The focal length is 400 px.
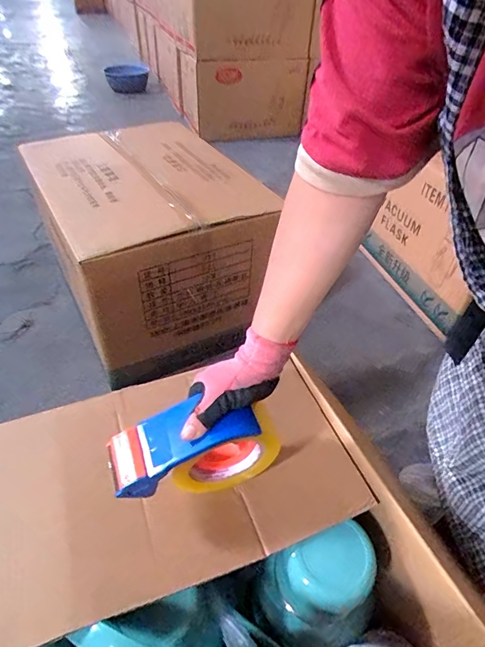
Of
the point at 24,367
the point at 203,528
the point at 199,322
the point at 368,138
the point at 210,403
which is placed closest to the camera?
the point at 368,138

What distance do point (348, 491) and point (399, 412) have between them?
0.668m

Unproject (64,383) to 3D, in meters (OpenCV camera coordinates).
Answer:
(-0.554, 0.187, 1.247)

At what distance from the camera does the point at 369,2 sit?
0.729ft

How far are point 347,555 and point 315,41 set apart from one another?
2525 millimetres

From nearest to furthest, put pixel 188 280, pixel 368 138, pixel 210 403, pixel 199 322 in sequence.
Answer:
pixel 368 138, pixel 210 403, pixel 188 280, pixel 199 322

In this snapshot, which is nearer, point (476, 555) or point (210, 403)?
point (210, 403)

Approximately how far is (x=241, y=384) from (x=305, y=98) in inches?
95.79

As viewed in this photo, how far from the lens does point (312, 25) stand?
7.031 ft

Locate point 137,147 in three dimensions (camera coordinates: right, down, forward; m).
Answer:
(-0.353, -0.592, 1.351)

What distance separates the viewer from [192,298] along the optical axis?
38.45 inches

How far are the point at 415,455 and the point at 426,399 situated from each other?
180mm

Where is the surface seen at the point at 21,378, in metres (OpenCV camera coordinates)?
(-0.637, 0.158, 1.154)

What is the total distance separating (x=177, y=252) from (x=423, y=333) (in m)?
0.782

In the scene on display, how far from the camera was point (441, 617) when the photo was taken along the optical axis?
1.360 ft

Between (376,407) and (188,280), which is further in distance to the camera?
(376,407)

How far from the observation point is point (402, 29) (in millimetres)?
220

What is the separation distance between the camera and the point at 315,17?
2.130 meters

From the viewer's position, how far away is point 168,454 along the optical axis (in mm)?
384

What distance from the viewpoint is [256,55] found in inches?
81.34

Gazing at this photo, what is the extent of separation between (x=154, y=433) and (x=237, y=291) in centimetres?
68.0

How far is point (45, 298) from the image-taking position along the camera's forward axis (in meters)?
1.328

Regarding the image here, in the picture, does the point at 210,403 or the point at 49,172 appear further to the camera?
the point at 49,172
